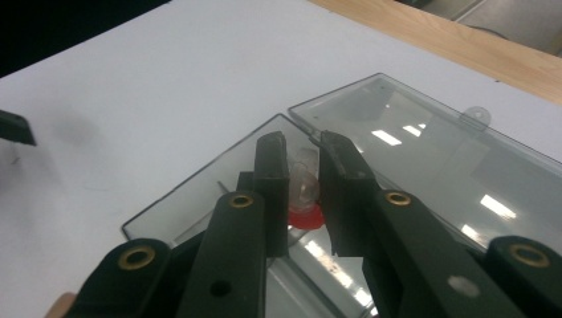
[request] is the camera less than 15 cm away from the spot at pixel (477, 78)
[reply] No.
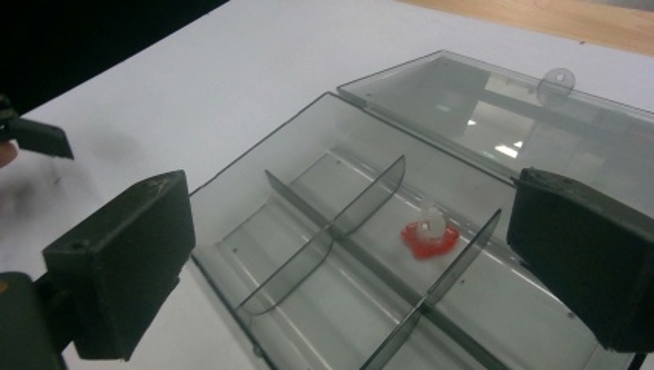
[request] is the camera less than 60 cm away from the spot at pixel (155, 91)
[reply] Yes.
